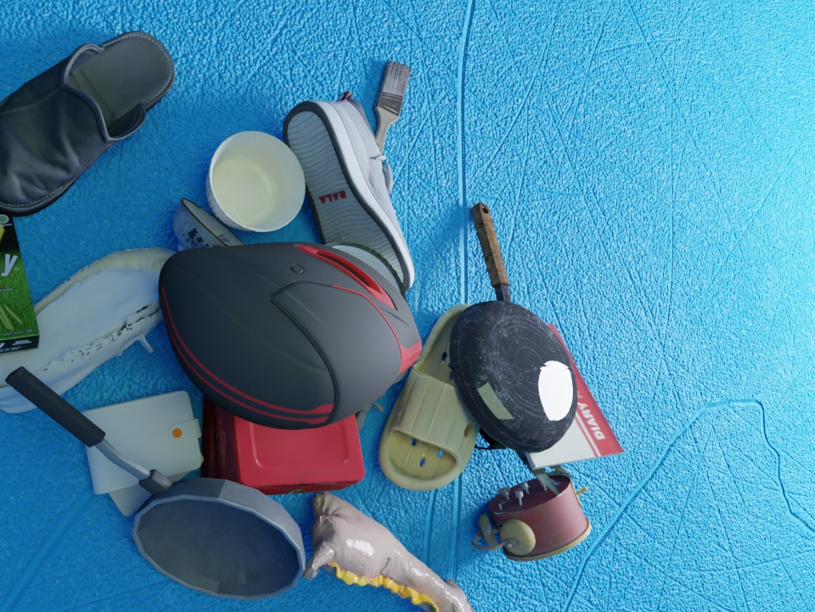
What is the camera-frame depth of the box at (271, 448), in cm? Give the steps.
Edge pixels: (202, 442), (364, 461)
Real size across the view ≈ 18.0 cm
Size in pixels = √((364 - 202)² + (461 - 442)²) = 163 px
Focal length ≈ 780 px
Distance from the camera = focal length · real size / size in pixels = 780 · 18.0 / 163 = 86.1 cm
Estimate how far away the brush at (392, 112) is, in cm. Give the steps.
Edge pixels: (403, 64), (381, 152)
Real size across the view ≈ 12.0 cm
Size in pixels = √((403 - 381)² + (152 - 64)²) = 91 px
Distance from the camera = focal length · real size / size in pixels = 780 · 12.0 / 91 = 102.9 cm
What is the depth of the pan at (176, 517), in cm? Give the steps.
Edge pixels: (6, 380), (302, 537)
Real size across the view ≈ 32.5 cm
Size in pixels = √((302 - 6)² + (537 - 380)²) = 335 px
Distance from the camera = focal length · real size / size in pixels = 780 · 32.5 / 335 = 75.7 cm
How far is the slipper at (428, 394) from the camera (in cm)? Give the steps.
Edge pixels: (468, 304), (398, 485)
Real size across the view ≈ 24.1 cm
Size in pixels = √((468 - 398)² + (485 - 304)²) = 194 px
Distance from the camera = focal length · real size / size in pixels = 780 · 24.1 / 194 = 96.9 cm
